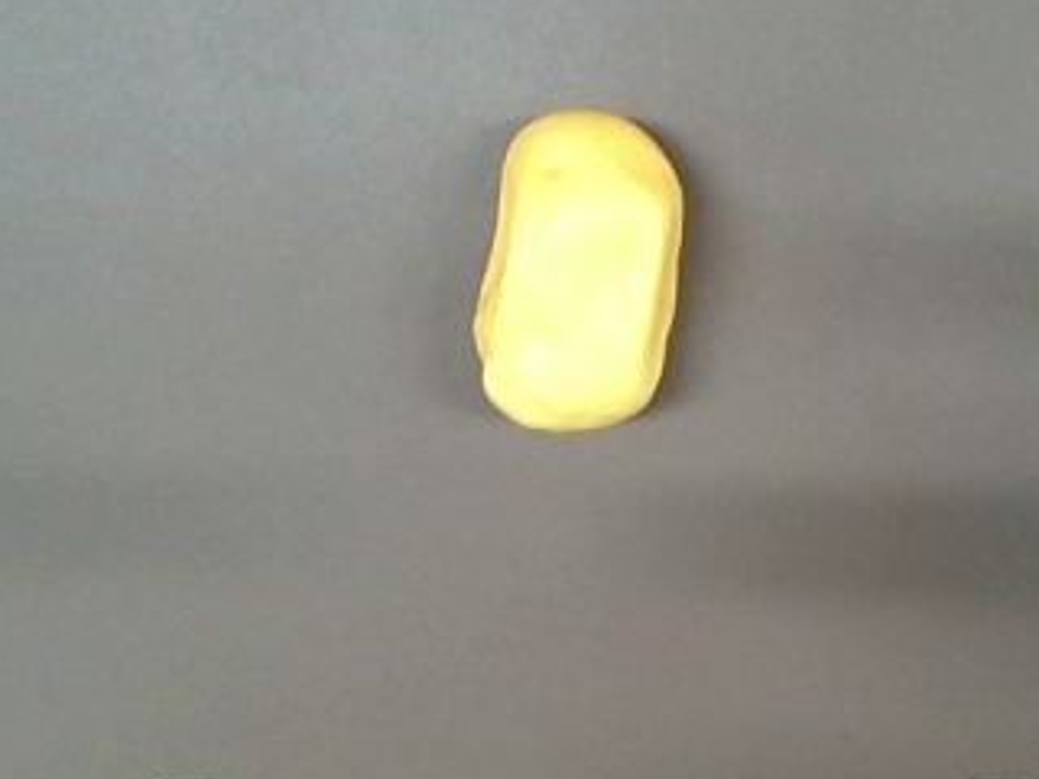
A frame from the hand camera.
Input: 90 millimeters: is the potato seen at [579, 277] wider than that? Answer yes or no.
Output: no
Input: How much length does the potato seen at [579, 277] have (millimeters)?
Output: 90 millimeters
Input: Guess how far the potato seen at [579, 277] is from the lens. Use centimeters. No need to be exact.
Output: 34 centimeters
